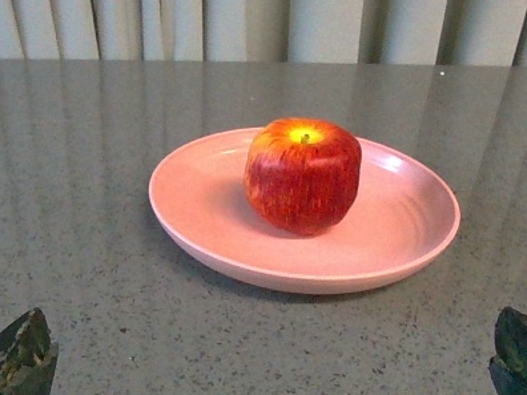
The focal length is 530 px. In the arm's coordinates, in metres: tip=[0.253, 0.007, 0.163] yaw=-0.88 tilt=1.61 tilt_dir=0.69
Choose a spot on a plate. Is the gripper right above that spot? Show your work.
Plate: at (403, 220)
Going straight down, the gripper lands: below the picture
Offset right in the picture ~ 0.121 m
Offset up in the picture ~ 0.225 m
Picture right, in the arm's axes = (cos(yaw), sin(yaw)) = (cos(-0.88), sin(-0.88)) = (0.637, -0.771)
Picture up, in the arm's axes = (-sin(yaw), cos(yaw)) = (0.771, 0.637)
Move = offset right * picture right + offset up * picture up = 0.121 * (0.637, -0.771) + 0.225 * (0.771, 0.637) = (0.251, 0.050) m
Target = tip + move = (0.253, 0.007) + (0.251, 0.050) = (0.504, 0.057) m
Length of the move = sqrt(0.251**2 + 0.050**2) = 0.256 m
Lined up (within 0.02 m)? 0.256 >= 0.02, so no
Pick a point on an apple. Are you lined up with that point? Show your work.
Apple: at (302, 166)
Going straight down, the gripper lands: below the picture
Offset right in the picture ~ 0.044 m
Offset up in the picture ~ 0.193 m
Picture right, in the arm's axes = (cos(yaw), sin(yaw)) = (cos(-0.88), sin(-0.88)) = (0.637, -0.771)
Picture up, in the arm's axes = (-sin(yaw), cos(yaw)) = (0.771, 0.637)
Move = offset right * picture right + offset up * picture up = 0.044 * (0.637, -0.771) + 0.193 * (0.771, 0.637) = (0.177, 0.089) m
Target = tip + move = (0.253, 0.007) + (0.177, 0.089) = (0.430, 0.096) m
Length of the move = sqrt(0.177**2 + 0.089**2) = 0.198 m
Lined up (within 0.02 m)? 0.198 >= 0.02, so no
